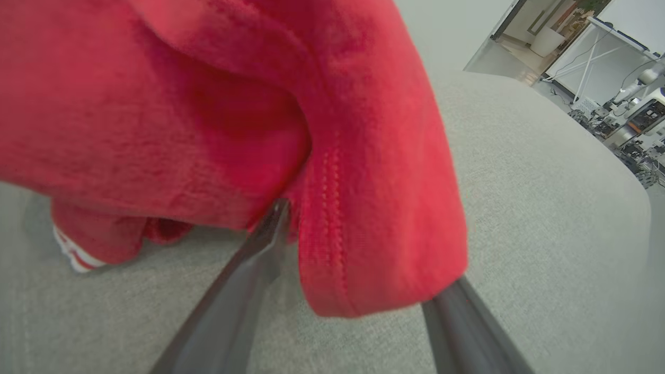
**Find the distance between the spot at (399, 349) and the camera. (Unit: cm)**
14.4

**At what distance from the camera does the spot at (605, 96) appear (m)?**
2.371

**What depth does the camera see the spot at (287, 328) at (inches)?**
5.2

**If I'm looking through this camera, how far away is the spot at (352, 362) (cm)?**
13.3

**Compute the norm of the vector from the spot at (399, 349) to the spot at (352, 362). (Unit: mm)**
30

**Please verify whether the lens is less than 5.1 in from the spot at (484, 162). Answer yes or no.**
No

